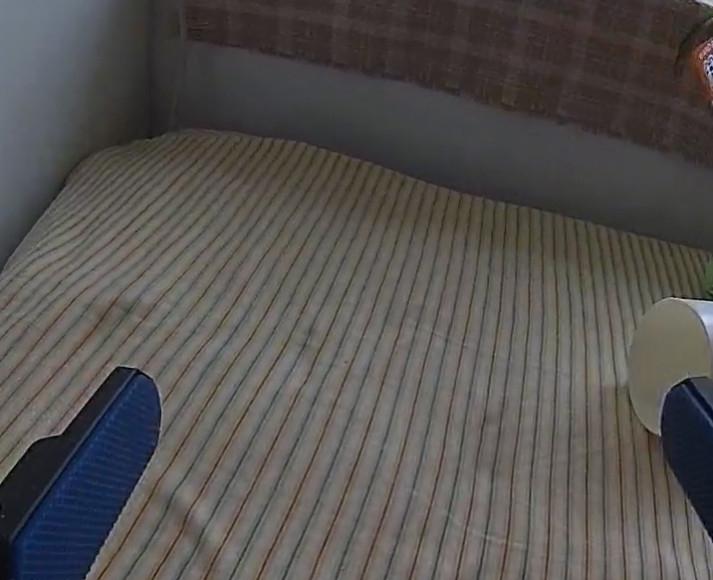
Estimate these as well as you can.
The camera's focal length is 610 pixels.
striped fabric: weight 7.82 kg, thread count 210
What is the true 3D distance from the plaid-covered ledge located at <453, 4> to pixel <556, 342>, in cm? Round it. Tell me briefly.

About 27 centimetres apart.

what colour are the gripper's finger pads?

dark blue

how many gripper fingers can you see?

there are two gripper fingers in view.

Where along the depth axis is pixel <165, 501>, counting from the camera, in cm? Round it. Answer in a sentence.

Pixel <165, 501> sits about 24 centimetres away.

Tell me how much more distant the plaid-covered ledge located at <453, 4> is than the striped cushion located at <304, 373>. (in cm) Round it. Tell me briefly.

Estimated 13 centimetres.

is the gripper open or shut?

open

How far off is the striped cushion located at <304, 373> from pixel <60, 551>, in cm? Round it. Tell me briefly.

Roughly 23 centimetres.

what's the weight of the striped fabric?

the striped fabric weighs 7.82 kg.

